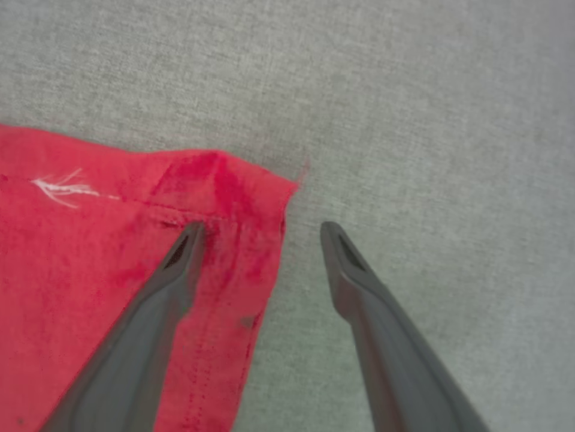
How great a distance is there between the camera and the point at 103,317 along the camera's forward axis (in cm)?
9.8

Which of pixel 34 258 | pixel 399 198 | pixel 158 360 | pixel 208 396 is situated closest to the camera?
pixel 158 360

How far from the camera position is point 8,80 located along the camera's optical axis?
90 mm

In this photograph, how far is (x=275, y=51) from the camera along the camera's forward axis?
116mm

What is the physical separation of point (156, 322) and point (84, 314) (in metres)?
0.05

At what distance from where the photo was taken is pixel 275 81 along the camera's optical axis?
0.12 metres

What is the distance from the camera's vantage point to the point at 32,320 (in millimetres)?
91

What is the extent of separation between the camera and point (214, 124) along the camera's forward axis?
4.29 inches

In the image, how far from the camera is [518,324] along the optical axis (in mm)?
153

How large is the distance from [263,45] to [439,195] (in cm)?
9.9

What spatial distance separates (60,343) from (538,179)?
221mm

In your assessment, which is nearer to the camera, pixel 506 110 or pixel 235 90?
pixel 235 90

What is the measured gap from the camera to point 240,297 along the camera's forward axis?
0.11m

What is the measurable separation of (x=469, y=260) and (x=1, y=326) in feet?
0.62

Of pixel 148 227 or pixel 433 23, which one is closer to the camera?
pixel 148 227

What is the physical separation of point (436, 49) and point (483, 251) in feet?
0.31

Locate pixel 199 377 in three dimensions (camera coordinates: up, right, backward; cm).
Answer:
(-6.2, -3.4, -10.9)

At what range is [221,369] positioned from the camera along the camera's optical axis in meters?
0.11

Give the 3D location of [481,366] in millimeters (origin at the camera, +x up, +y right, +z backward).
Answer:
(-73, 93, -148)

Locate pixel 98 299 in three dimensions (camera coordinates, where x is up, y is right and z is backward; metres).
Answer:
(-0.029, -0.067, -0.097)

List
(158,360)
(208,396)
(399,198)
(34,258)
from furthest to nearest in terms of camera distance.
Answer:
(399,198), (208,396), (34,258), (158,360)

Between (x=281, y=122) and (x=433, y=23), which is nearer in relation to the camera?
(x=281, y=122)

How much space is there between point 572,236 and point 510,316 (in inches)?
2.26
